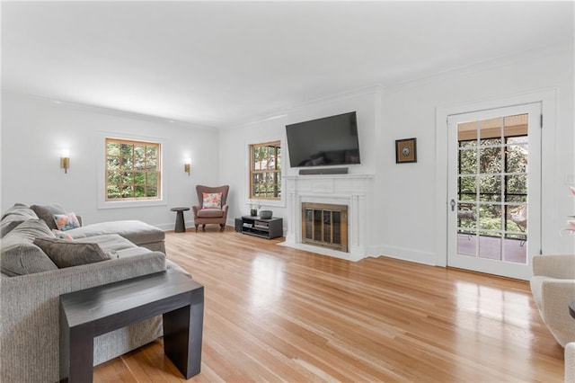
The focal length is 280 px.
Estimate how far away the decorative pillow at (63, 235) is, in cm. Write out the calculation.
Endpoints: (52, 229), (73, 239)
Actual span ≈ 23.8 cm
Span in pixels = √((73 - 52)² + (239 - 229)²) = 23 px
Distance from the camera = focal length × actual span / span in pixels = 280 × 23.8 / 23 = 289.7 cm
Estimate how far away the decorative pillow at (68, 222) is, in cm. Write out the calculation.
Endpoints: (54, 222), (79, 222)
Actual span ≈ 33.9 cm
Span in pixels = 79 - 54 = 25 px
Distance from the camera = focal length × actual span / span in pixels = 280 × 33.9 / 25 = 379.7 cm
